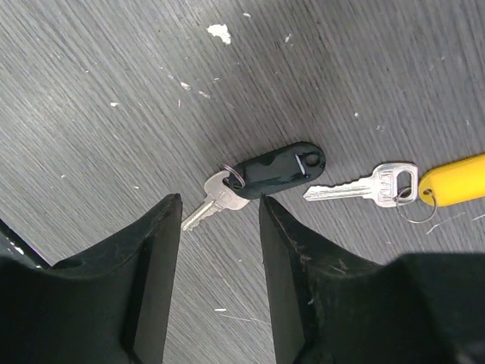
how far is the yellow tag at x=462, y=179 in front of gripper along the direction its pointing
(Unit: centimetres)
~0.8 centimeters

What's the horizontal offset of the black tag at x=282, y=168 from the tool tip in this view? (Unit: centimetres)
right by 3.0 centimeters

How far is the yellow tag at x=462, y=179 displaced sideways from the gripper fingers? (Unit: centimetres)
right by 11.0 centimeters

